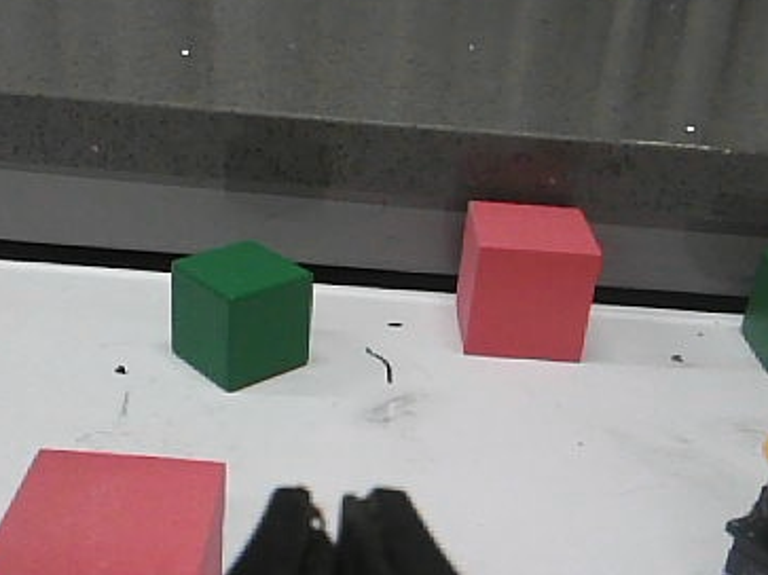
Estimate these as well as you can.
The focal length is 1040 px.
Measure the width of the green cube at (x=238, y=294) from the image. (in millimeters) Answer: 64 millimeters
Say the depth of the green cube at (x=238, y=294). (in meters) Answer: 0.456 meters
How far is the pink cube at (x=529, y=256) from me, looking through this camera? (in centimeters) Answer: 49.7 centimeters
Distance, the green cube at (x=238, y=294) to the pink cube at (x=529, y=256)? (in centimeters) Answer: 14.3 centimeters
